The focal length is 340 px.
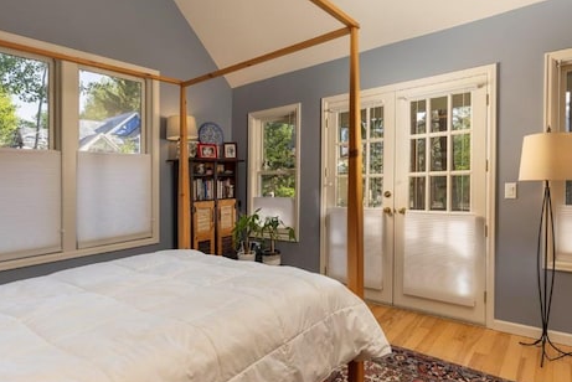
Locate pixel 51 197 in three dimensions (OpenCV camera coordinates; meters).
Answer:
(-1.90, 0.05, 2.97)

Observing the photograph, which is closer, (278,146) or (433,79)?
(433,79)

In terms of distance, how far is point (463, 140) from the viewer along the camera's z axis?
2.73m

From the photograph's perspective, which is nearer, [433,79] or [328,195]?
[433,79]

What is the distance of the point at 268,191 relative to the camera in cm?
423

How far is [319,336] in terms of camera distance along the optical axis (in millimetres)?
1387

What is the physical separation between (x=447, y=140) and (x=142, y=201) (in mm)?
2963

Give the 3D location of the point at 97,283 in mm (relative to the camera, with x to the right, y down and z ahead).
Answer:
(-846, 417, 1636)

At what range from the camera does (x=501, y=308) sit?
2519 mm

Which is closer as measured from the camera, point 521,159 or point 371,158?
point 521,159

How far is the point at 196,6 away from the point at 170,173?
1.80 m

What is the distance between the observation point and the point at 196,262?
1990 millimetres

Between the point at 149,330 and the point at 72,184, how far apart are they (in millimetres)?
2479

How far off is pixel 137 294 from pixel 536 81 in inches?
113

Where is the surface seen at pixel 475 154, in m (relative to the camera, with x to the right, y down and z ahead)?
(1.55, -0.30, 2.65)

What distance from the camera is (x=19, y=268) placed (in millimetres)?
2842

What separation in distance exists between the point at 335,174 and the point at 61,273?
2453 millimetres

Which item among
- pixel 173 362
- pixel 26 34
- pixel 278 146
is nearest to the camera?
pixel 173 362

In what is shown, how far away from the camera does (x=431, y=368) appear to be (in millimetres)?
2053

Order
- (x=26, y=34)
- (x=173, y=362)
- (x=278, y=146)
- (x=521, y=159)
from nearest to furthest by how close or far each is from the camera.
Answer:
(x=173, y=362), (x=521, y=159), (x=26, y=34), (x=278, y=146)

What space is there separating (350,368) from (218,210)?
2.54 meters

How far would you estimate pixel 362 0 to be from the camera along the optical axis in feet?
9.37

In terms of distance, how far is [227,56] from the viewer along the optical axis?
160 inches
